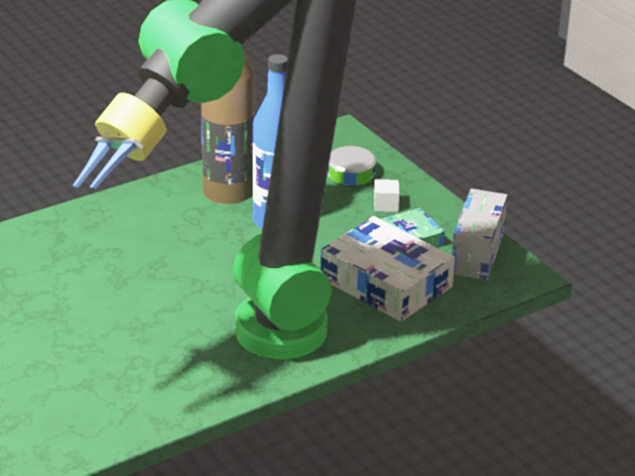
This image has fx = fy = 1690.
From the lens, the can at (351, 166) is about 2.9 m away.
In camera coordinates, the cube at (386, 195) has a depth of 2.8 m.
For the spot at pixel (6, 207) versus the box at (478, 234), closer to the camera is the box at (478, 234).
